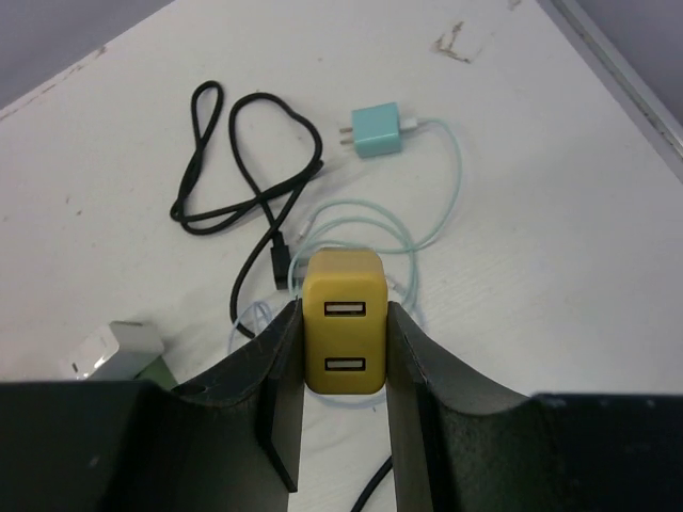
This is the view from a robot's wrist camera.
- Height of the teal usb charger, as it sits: 28 mm
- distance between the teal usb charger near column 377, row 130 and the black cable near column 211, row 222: 188 mm
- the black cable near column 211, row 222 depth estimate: 425 mm
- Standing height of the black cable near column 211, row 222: 33 mm
